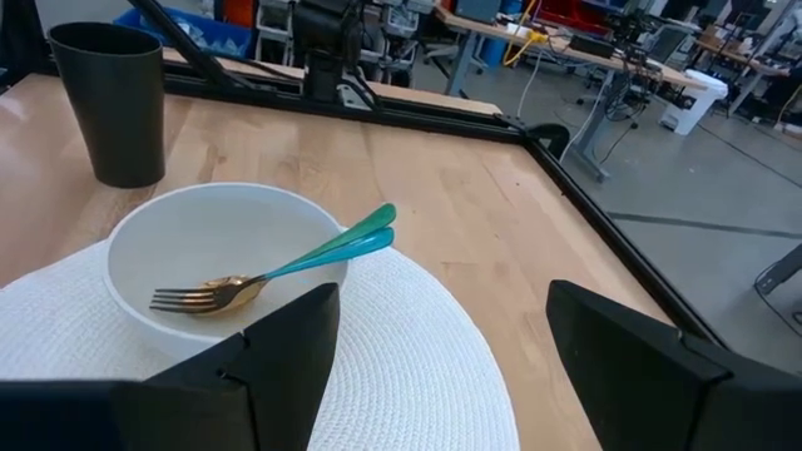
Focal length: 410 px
- When handing tools across in bottom-to-top image order, which of the cup or the teal handle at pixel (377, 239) passes over first?
- the teal handle
- If a sheet slid horizontally across the camera's lens and covered the teal handle before the cup, which side did it come in from, right or left?
- right
- Would lifting the cup straight up in the picture leave it on the left side of the image?
- yes
- Would a line sliding down from the top of the photo reach the teal handle before the cup?
- no
- Which side should I shove the bowl at pixel (216, 231) from, right or left, so it slides out of the frame across the closer side edge?
- right
